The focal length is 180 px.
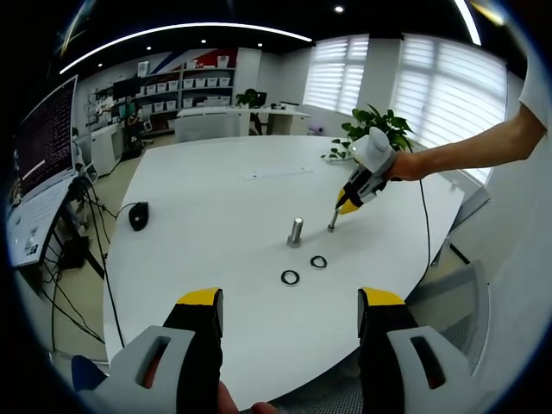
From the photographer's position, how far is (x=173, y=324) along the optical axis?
2.45 inches

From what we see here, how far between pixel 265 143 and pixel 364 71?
269.9cm

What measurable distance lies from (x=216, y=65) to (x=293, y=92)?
208.9 cm

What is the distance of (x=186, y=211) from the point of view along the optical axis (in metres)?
0.433

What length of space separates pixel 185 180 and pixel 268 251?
41.3 centimetres

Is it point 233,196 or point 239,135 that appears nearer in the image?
point 233,196

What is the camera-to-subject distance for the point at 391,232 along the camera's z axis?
487mm

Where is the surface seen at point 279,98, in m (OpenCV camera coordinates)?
(-0.198, -3.230, 4.536)

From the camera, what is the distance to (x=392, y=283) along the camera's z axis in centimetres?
33.5

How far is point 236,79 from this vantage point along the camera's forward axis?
140.82 inches

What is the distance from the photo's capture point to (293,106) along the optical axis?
3.056 metres

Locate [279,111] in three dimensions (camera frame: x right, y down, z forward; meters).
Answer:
(-0.113, -1.632, 2.680)

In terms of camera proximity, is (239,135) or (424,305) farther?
(239,135)

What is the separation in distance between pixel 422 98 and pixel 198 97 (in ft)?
14.628

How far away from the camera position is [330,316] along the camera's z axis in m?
0.270

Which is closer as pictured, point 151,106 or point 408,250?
point 408,250

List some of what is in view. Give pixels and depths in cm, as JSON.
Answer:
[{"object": "washers", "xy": [289, 277], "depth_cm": 32.9}]

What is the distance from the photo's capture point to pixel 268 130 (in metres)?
3.234
